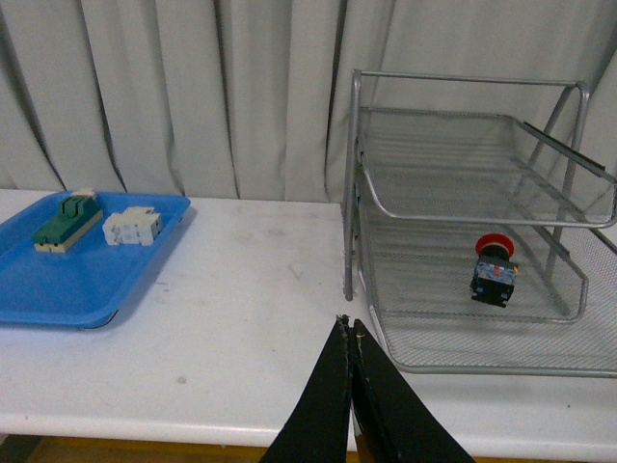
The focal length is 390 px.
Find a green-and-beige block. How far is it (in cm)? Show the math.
Position in the image: (66, 220)
Endpoints: (37, 251), (94, 198)
Size in the image = sqrt((94 - 37)^2 + (251 - 198)^2) = 78 px
True size ≈ 12.0 cm
Depth = focal length * true size / size in the image = 390 * 12.0 / 78 = 60.0 cm
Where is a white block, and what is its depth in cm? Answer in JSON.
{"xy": [132, 227], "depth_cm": 58.2}
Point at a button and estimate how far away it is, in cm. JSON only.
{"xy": [496, 271], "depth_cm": 38.7}
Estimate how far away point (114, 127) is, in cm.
65.9
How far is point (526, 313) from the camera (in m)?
0.47
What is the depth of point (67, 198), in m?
0.63
